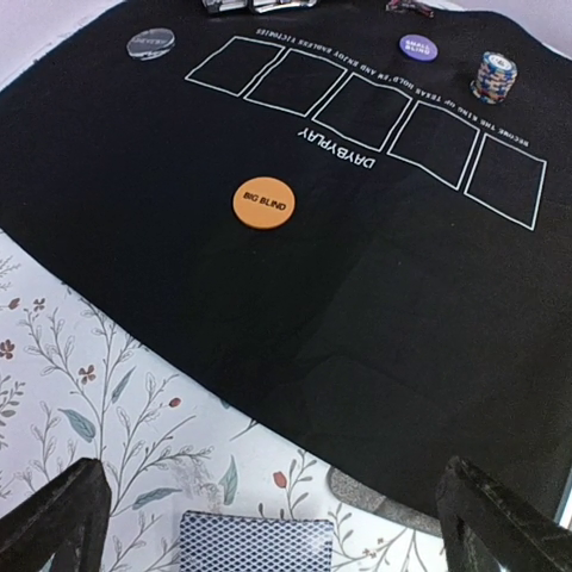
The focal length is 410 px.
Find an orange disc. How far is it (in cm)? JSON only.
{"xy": [265, 201], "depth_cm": 31.6}
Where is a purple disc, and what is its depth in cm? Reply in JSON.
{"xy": [412, 44], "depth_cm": 41.3}
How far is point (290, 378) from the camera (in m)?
0.256
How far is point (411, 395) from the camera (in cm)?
24.8
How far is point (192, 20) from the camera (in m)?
0.450
